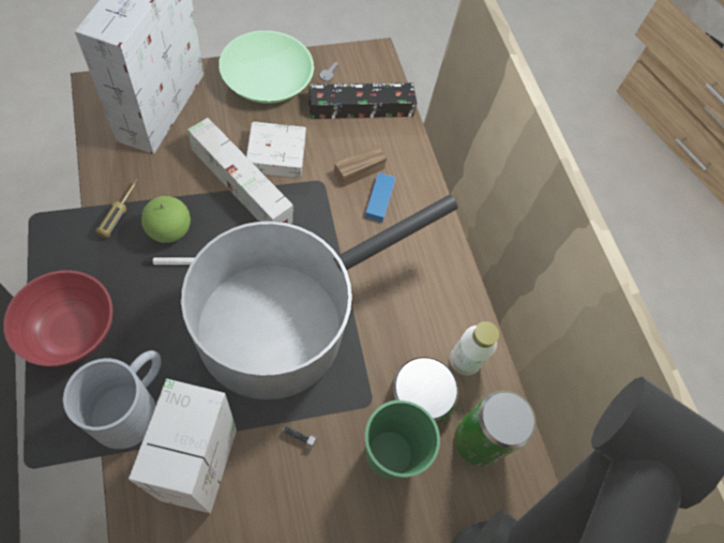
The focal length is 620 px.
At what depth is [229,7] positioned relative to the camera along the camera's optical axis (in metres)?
2.142

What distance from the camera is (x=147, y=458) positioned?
59.4 cm

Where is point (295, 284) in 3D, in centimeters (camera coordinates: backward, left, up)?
(-87.5, 9.3, -1.8)

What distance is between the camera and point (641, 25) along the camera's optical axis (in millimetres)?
1799

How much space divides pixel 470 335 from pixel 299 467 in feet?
0.876

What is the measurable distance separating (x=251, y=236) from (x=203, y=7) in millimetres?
1629

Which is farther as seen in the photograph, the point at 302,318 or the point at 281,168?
the point at 281,168

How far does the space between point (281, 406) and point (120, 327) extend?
0.239m

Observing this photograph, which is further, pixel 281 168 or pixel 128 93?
pixel 281 168

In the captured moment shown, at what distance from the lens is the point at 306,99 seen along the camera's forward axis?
103.2cm

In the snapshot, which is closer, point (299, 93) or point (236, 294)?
point (236, 294)

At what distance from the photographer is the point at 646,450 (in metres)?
0.478

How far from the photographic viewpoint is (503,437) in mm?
691

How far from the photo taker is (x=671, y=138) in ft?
6.677

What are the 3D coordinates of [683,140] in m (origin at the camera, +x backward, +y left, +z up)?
(-1.982, -1.015, 0.415)

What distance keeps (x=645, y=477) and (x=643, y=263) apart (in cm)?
152.6

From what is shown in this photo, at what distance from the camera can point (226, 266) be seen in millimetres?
838
